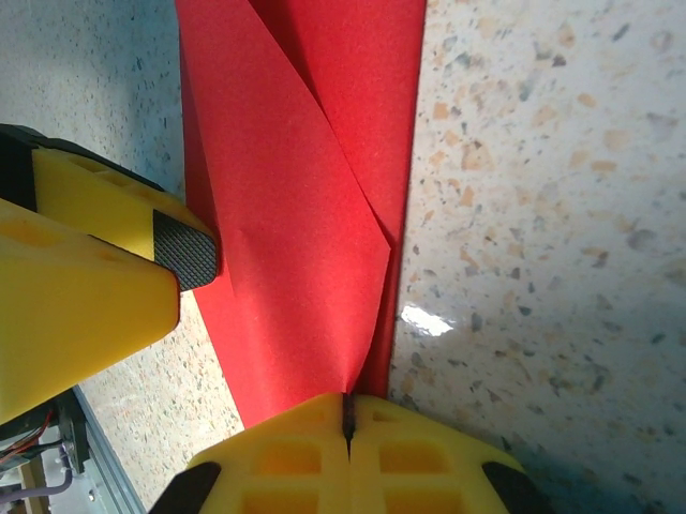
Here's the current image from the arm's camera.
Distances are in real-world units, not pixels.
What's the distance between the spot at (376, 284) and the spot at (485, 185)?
2.8 cm
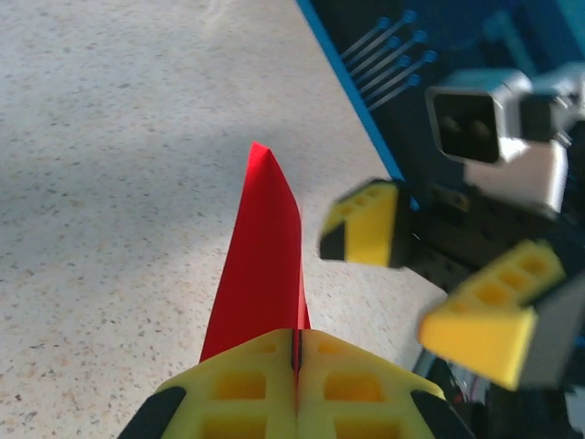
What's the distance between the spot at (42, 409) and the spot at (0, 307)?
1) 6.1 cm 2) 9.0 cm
1
